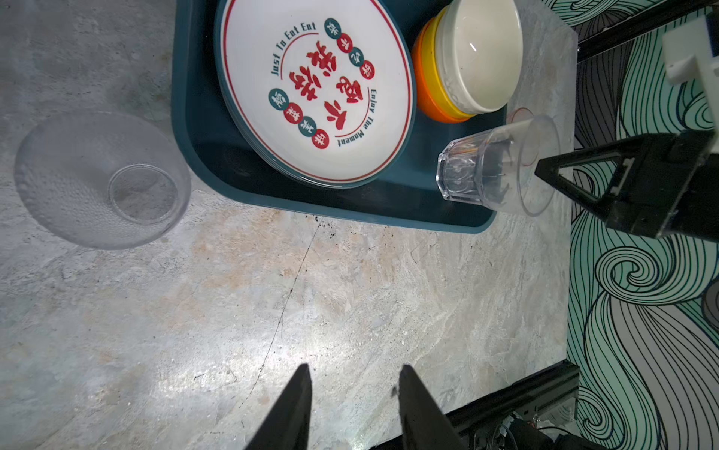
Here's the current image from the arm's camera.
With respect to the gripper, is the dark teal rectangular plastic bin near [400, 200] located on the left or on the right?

right

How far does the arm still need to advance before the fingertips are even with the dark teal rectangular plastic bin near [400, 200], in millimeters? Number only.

255

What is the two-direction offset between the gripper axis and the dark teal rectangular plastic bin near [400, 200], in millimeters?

right: 66, down: 29

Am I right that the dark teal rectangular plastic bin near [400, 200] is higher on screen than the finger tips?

yes

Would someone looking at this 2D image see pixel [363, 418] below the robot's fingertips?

yes

